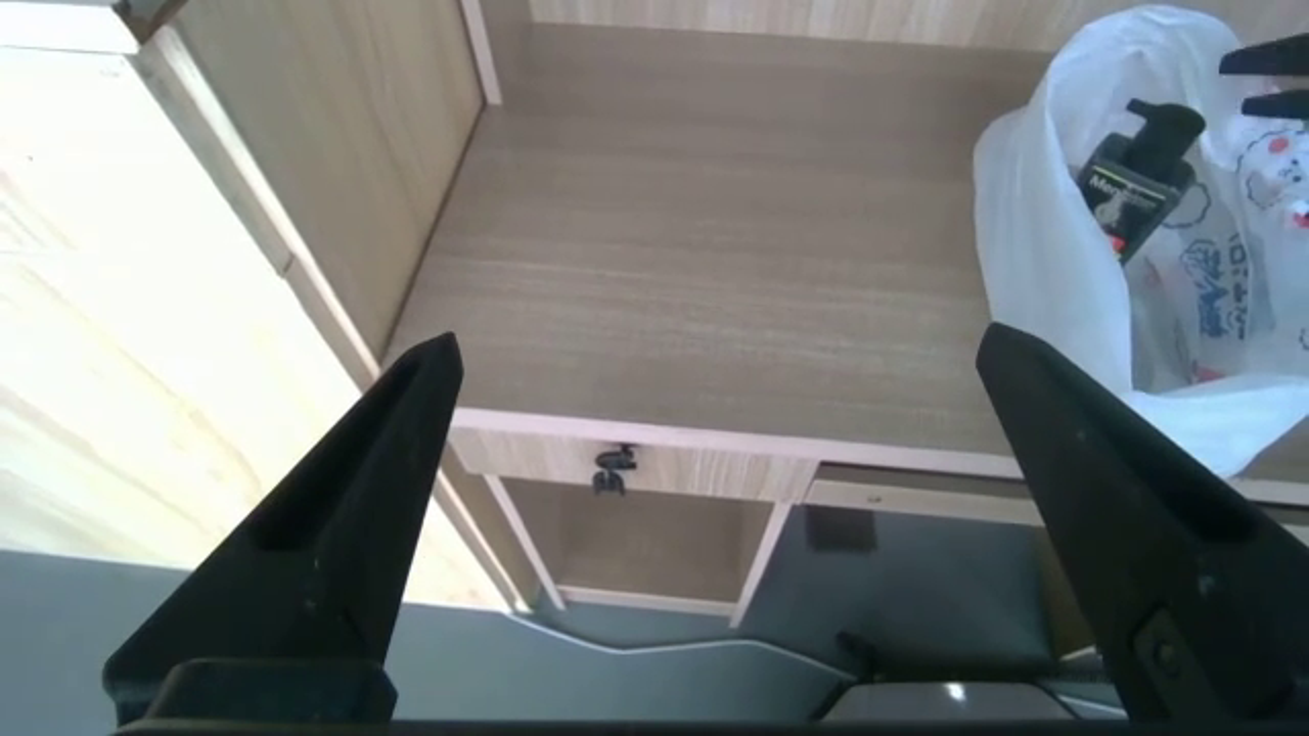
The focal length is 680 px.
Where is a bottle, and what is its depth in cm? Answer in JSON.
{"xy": [1138, 176], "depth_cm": 43.2}
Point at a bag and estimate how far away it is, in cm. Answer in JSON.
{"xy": [1179, 326], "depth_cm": 47.0}
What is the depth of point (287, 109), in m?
0.343
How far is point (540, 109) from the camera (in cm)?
61.3
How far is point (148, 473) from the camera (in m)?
0.653
